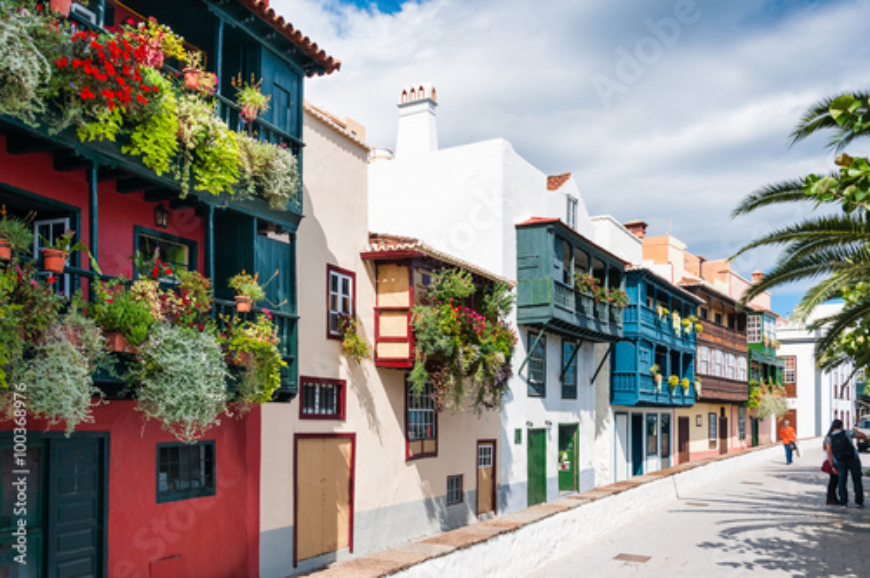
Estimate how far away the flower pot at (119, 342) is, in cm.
893.4
